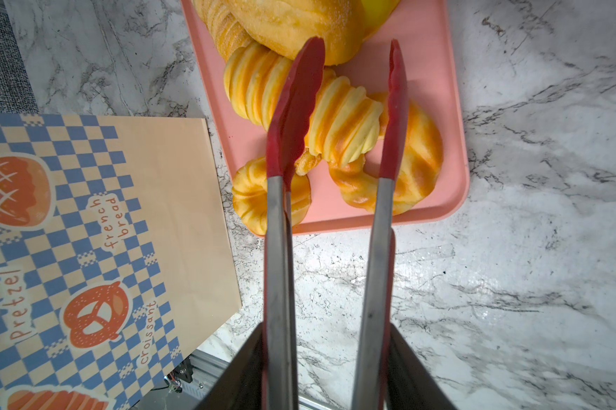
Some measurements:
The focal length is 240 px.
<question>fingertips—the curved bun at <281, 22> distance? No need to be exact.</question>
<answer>Roughly 191 mm</answer>
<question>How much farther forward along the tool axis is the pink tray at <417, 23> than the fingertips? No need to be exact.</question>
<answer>Roughly 175 mm</answer>
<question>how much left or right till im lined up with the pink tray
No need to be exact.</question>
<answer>78 mm to the right</answer>
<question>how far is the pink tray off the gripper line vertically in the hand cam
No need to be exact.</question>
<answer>124 mm up</answer>
